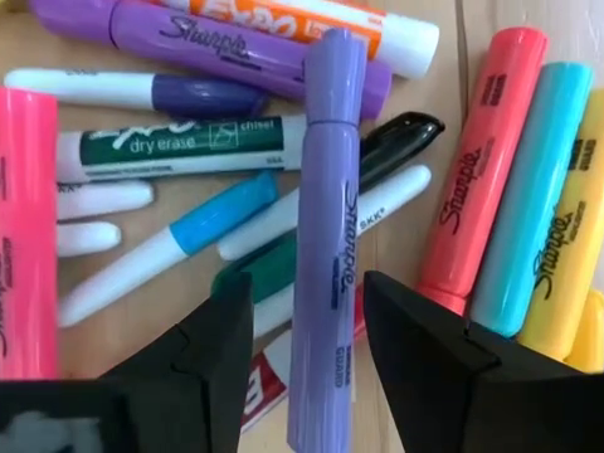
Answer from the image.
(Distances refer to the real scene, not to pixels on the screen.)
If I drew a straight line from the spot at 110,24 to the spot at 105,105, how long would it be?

0.025m

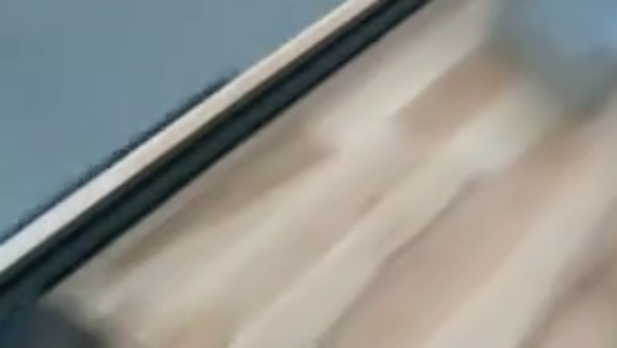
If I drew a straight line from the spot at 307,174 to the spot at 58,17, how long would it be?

1.294m

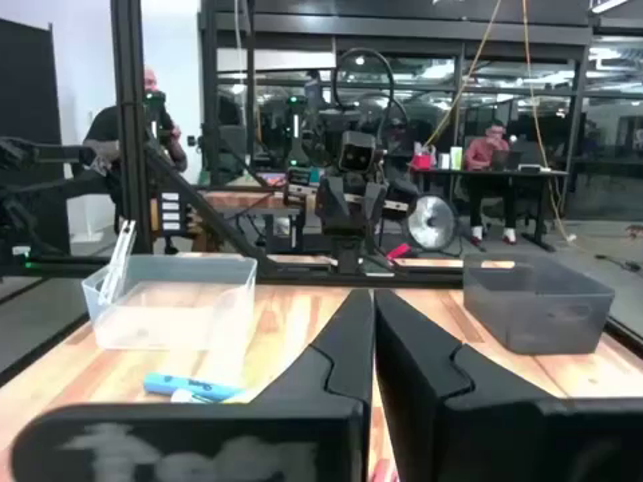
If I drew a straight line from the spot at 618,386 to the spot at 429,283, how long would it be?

0.340m

